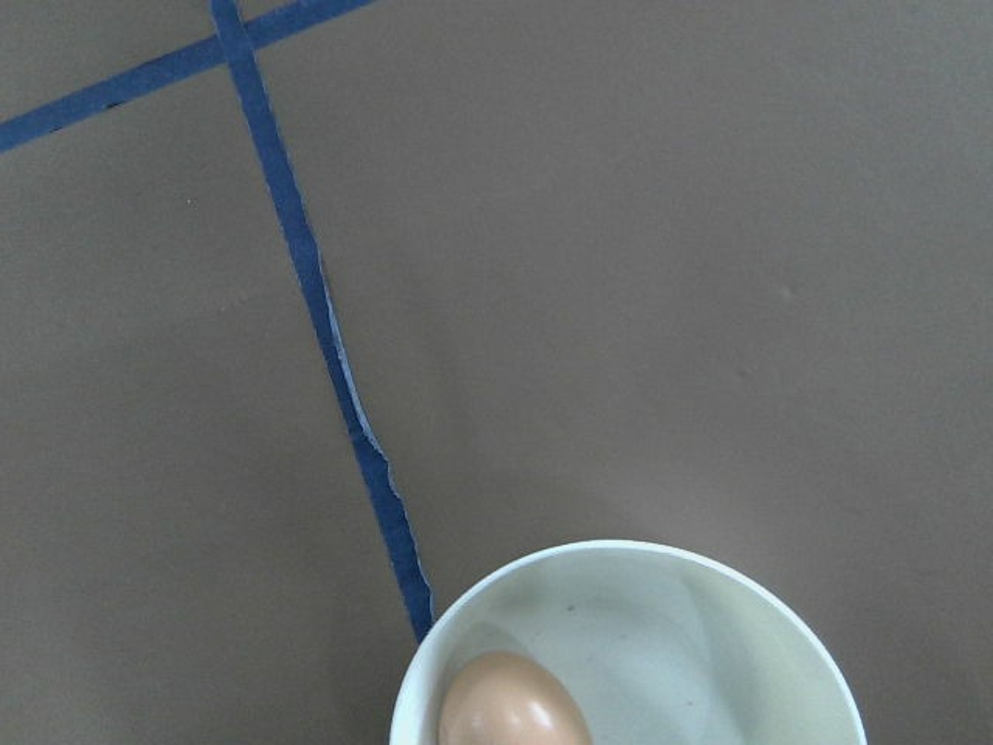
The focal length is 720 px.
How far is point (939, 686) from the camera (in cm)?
22.0
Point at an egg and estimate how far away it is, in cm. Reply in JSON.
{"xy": [501, 699], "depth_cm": 20.3}
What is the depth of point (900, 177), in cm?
21.8
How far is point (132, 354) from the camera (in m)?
0.246
